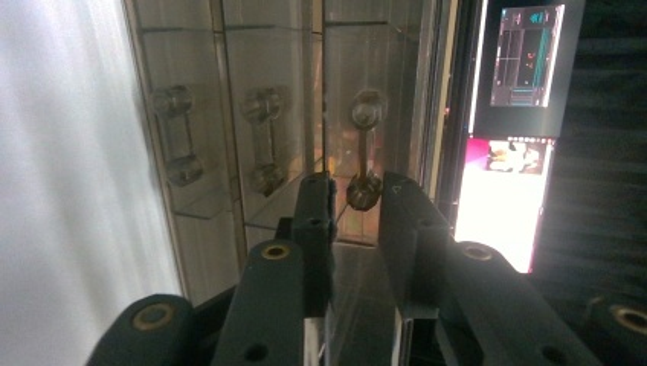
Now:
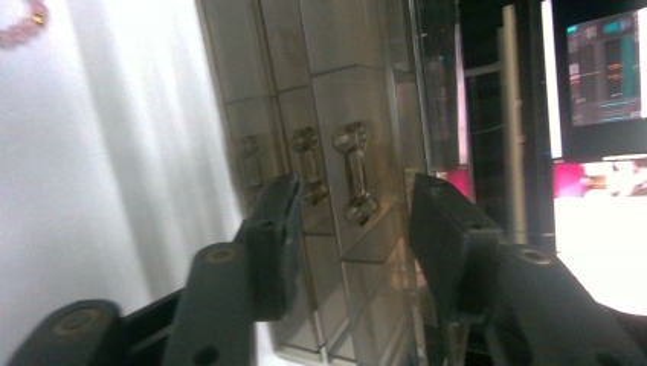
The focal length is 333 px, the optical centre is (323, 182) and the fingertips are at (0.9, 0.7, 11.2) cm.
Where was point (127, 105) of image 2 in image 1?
out of view
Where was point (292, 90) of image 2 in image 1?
[248, 29]
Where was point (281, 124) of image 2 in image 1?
[227, 74]
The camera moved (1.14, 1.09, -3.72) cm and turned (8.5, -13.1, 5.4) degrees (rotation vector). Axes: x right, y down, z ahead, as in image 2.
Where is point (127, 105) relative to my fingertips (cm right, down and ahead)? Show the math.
Same point in image 1: out of view, so can't triangulate
Depth ≈ 13.5 cm
Right of the camera = (x - centre x) × depth / focal length = (127 - 323) × 13.5 / 333 = -7.9 cm
Down from the camera = (y - centre y) × depth / focal length = (105 - 182) × 13.5 / 333 = -3.1 cm
From the fingertips = (right, down, depth) - fingertips = (-7.9, -3.1, 13.5) - (0.9, 0.7, 11.2) = (-8.8, -3.8, 2.3) cm
Between the fingers? no
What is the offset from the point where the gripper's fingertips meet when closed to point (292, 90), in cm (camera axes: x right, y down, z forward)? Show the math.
Same point in image 1: (248, 29)
Lens distortion: small
With the camera's turn undone = (248, 29) rotated by (-8.5, 13.1, -5.4) degrees = (317, 92)
Shift in x = 317 - 292 = 25 px
Pixels from centre = 317 - 323 = -6 px
Depth = (focal length × move right - pixels from centre × move ahead) / shift = (333 × 1.14 - (-6) × (-3.72)) / 25 = (379.62 - 22.32) / 25 = 357.3 / 25 = 14.3 cm
Right of the camera = (x - centre x) × depth / focal length = (292 - 323) × 14.3 / 333 = -1.3 cm
Down from the camera = (y - centre y) × depth / focal length = (90 - 182) × 14.3 / 333 = -4.0 cm
From the fingertips = (right, down, depth) - fingertips = (-1.3, -4.0, 14.3) - (0.9, 0.7, 11.2) = (-2.2, -4.7, 3.1) cm
Between the fingers? no
